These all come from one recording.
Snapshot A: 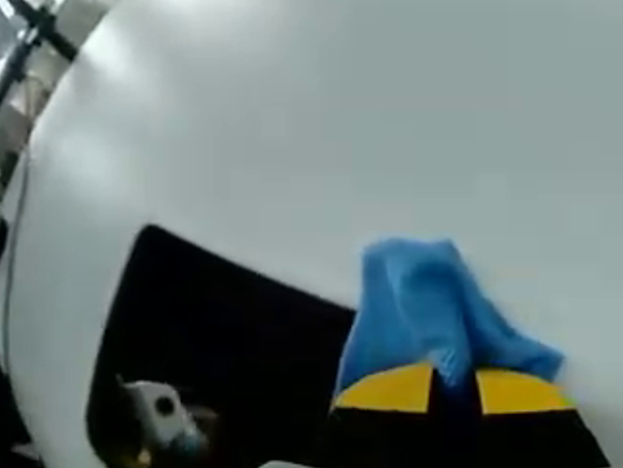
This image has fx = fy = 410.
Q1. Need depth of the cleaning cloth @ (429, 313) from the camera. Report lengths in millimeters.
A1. 114 millimeters

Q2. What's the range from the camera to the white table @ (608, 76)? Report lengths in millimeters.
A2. 135 millimeters

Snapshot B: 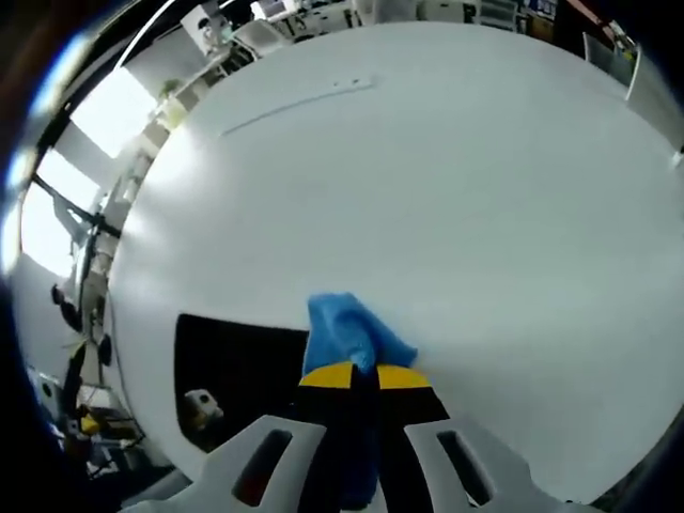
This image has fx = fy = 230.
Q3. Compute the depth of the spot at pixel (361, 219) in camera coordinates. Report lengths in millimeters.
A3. 182 millimeters

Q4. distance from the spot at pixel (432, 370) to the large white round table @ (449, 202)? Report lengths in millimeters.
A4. 128 millimeters

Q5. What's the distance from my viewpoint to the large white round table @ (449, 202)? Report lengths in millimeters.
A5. 167 millimeters

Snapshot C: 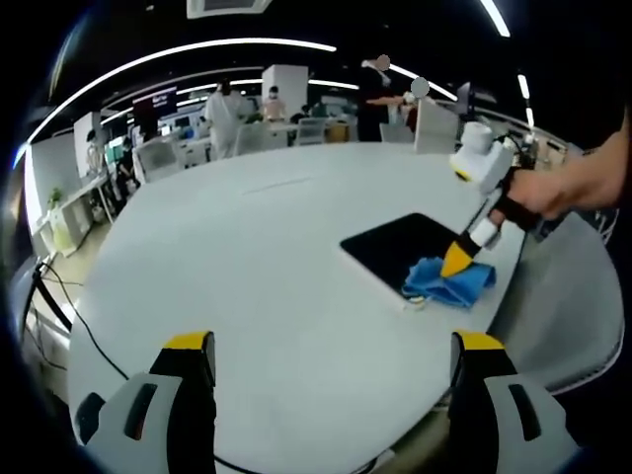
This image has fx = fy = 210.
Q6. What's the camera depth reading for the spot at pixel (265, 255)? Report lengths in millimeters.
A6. 317 millimeters

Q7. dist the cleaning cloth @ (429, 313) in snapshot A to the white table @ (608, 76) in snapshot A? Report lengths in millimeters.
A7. 134 millimeters

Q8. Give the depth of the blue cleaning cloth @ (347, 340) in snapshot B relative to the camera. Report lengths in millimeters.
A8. 113 millimeters

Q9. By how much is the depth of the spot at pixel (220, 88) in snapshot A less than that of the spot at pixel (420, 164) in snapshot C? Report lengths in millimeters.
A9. 635 millimeters

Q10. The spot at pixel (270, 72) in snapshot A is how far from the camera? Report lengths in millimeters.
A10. 253 millimeters

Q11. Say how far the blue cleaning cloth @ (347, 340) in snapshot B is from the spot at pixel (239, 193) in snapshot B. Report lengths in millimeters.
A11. 223 millimeters

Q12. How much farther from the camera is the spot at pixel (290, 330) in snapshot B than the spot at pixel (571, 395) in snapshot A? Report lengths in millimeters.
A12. 51 millimeters

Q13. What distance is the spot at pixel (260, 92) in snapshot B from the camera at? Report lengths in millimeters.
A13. 368 millimeters

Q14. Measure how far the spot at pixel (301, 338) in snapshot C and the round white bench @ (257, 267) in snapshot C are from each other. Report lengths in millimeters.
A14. 135 millimeters

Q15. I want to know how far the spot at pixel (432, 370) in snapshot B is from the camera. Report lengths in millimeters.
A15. 131 millimeters

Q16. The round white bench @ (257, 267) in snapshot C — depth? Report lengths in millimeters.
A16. 294 millimeters

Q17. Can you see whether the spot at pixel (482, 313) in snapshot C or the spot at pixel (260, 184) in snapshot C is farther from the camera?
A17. The spot at pixel (260, 184) in snapshot C

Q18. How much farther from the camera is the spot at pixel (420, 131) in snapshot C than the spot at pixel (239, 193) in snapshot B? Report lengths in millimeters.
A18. 849 millimeters

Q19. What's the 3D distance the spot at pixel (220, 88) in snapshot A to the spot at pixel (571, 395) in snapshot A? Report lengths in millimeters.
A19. 276 millimeters

